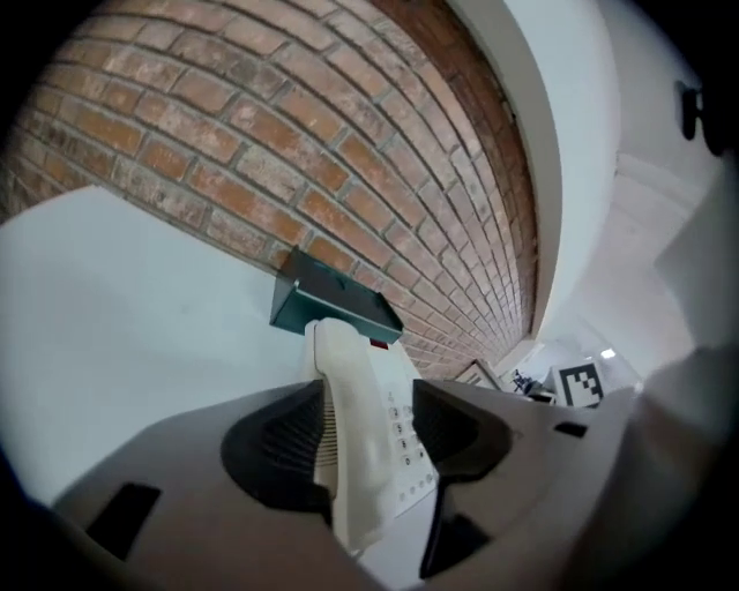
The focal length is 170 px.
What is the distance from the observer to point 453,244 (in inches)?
18.25

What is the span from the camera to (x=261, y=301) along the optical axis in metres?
0.255

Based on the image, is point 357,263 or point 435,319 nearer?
point 357,263

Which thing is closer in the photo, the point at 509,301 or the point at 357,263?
the point at 357,263

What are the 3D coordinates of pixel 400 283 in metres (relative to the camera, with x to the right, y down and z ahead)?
(0.084, -0.034, 0.475)

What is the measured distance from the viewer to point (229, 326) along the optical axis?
183mm

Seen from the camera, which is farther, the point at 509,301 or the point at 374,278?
the point at 509,301

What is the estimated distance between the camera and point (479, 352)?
1.250 m

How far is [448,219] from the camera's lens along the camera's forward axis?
0.410 metres

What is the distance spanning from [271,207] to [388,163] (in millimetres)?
229

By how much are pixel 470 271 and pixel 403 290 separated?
281 mm

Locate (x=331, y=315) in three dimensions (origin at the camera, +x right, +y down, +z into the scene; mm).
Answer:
(-57, 30, 259)

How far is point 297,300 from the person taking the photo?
0.223 m

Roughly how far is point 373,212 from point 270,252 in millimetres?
217

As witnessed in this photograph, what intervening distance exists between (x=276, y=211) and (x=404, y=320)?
1.584 ft

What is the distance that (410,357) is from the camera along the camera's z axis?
0.773 meters

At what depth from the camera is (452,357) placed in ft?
3.328

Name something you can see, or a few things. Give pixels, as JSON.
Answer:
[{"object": "handset", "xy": [353, 393]}]
